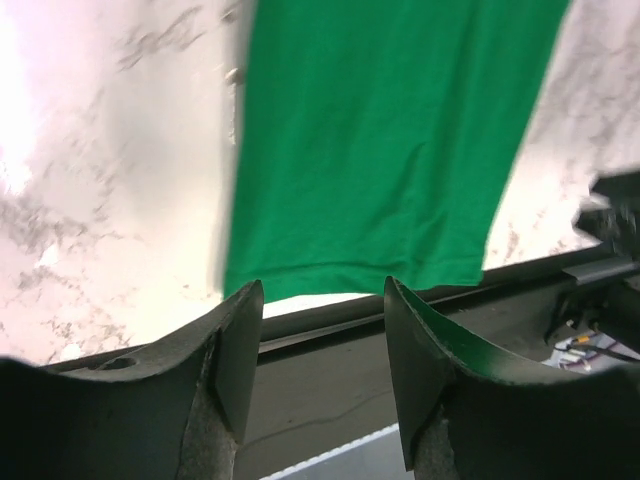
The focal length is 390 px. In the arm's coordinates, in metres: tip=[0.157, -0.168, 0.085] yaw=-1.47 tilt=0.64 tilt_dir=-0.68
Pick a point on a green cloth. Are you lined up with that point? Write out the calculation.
Green cloth: pixel (387, 109)
Going straight down, the gripper lands at: (255, 221)
Error right in the picture ≈ 0.080 m
Error up in the picture ≈ 0.054 m
Picture right, in the arm's axes = (cos(yaw), sin(yaw)) = (cos(-1.47), sin(-1.47)) = (0.101, -0.995)
Picture up, in the arm's axes = (-sin(yaw), cos(yaw)) = (0.995, 0.101)
Move = error right * picture right + error up * picture up = 0.080 * (0.101, -0.995) + 0.054 * (0.995, 0.101) = (0.062, -0.074) m
Target = tip + move = (0.157, -0.168) + (0.062, -0.074) = (0.219, -0.242) m
Length of the move = sqrt(0.062^2 + (-0.074)^2) = 0.097 m
Lined up (within 0.02 m)? 0.097 >= 0.02, so no
